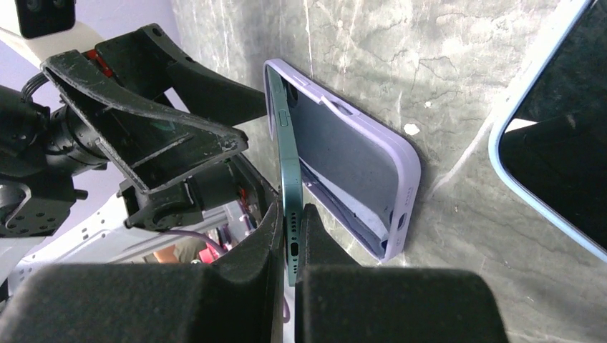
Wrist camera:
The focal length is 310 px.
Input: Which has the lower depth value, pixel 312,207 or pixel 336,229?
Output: pixel 312,207
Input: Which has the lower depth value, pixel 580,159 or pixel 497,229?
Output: pixel 580,159
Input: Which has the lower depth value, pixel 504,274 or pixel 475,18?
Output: pixel 475,18
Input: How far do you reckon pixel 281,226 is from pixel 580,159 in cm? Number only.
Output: 9
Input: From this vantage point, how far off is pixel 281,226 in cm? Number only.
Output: 11
